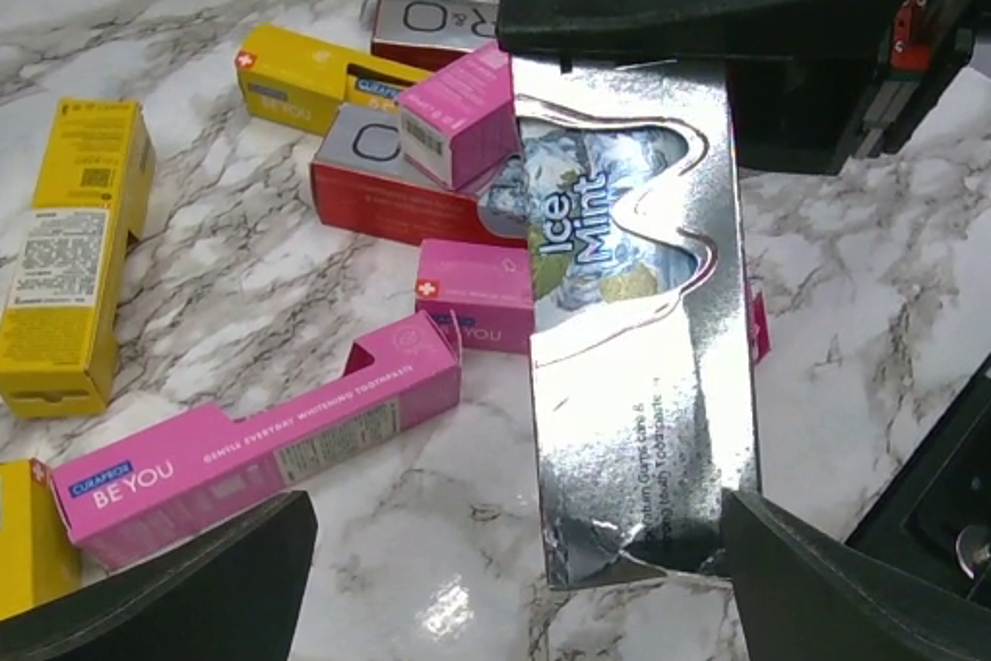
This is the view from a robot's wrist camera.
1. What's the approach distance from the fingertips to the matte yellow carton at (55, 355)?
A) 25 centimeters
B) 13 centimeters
B
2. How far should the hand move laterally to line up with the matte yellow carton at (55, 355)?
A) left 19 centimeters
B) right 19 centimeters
A
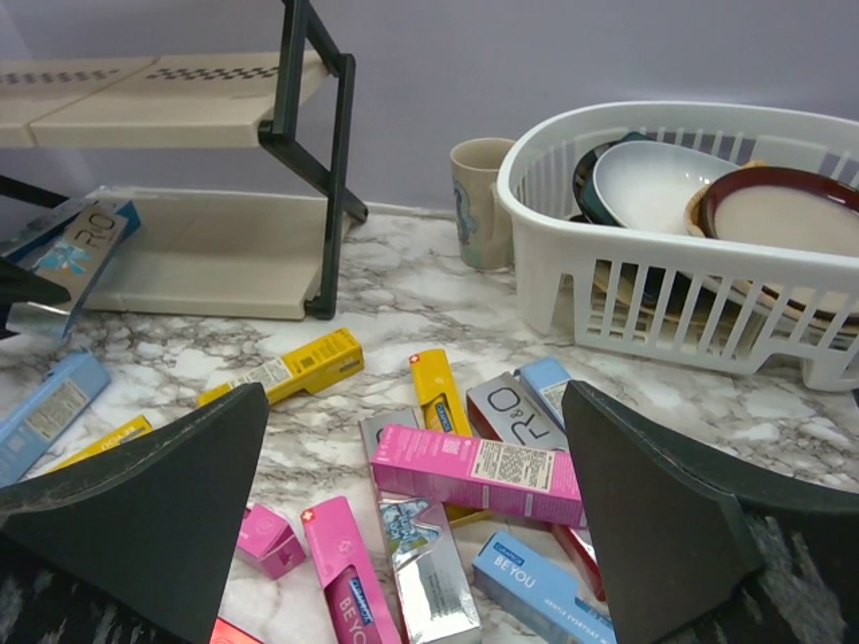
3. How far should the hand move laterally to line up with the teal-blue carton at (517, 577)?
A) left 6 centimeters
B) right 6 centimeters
B
